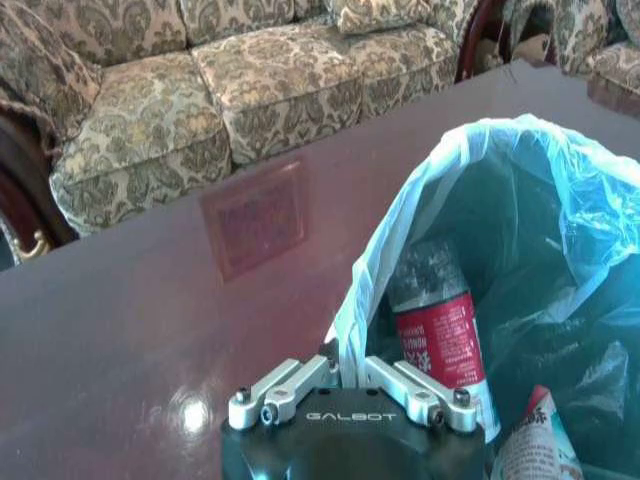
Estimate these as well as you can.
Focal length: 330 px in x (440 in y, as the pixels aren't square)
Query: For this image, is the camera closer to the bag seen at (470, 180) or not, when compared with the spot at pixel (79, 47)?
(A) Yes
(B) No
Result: (A)
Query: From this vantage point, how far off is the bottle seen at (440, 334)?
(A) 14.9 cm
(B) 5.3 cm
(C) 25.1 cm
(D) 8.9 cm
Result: (C)
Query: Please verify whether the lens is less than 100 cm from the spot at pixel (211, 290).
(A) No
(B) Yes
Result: (B)
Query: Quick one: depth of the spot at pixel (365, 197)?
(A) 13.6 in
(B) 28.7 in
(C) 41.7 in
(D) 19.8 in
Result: (B)
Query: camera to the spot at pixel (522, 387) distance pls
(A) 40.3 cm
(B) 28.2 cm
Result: (B)
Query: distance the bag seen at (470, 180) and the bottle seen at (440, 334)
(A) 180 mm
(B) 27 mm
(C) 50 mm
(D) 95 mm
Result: (D)
